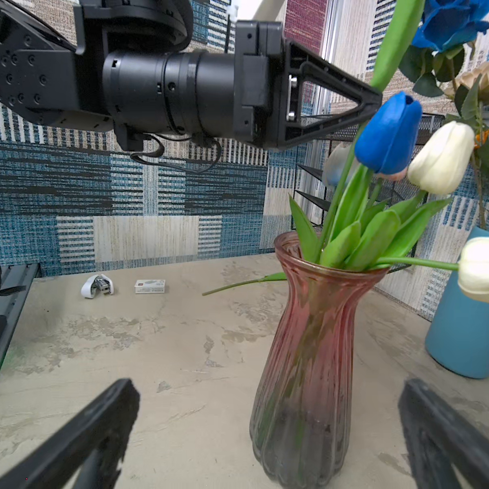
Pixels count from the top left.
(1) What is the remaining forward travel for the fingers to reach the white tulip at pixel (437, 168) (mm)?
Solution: 119 mm.
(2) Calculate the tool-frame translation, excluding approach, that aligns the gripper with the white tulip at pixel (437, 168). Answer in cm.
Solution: 11.4 cm right / 4.6 cm up.
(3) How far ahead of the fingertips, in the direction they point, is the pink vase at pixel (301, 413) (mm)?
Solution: 93 mm.
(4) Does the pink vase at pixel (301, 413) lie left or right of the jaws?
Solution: Right.
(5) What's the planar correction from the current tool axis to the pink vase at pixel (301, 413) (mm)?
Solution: 32 mm right / 152 mm down.
